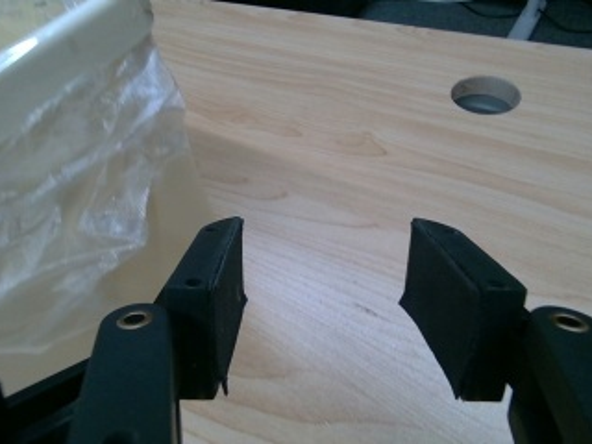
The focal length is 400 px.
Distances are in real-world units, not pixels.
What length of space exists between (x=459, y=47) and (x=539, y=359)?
35.7 cm

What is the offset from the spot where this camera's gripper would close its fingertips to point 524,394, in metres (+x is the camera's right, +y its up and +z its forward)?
(0.031, -0.023, -0.044)

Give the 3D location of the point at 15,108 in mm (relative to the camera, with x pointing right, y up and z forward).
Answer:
(-77, 31, 109)

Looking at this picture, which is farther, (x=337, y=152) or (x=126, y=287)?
(x=337, y=152)

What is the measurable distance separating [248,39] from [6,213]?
35.4cm

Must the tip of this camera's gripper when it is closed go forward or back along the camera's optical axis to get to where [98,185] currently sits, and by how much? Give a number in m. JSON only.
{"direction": "forward", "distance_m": 0.019}

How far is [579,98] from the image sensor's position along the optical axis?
294mm

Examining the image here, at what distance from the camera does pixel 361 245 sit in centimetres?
24.1

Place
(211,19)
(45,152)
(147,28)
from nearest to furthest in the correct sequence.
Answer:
(45,152)
(147,28)
(211,19)

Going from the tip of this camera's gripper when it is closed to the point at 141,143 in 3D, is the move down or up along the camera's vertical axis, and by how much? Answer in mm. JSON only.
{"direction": "up", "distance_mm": 33}

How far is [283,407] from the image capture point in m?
0.190

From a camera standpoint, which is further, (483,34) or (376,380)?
(483,34)

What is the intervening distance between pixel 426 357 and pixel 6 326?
173 mm

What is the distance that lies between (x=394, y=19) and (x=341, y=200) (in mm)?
1666

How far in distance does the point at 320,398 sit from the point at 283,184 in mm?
144

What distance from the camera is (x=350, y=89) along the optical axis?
33.7 centimetres

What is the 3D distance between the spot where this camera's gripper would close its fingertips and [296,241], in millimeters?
136

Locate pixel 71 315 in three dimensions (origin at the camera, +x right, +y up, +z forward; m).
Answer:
(-0.077, -0.032, 0.136)

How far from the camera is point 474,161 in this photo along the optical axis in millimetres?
269

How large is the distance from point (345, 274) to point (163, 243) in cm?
10.1

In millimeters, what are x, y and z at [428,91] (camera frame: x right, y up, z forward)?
(106, 104, 322)

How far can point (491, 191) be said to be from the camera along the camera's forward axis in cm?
25.2

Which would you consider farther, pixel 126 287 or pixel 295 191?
pixel 295 191

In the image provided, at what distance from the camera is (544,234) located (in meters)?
0.229

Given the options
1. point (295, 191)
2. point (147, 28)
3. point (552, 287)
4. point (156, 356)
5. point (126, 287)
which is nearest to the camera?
point (156, 356)

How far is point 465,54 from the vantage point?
347mm

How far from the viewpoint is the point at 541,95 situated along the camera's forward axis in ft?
0.991
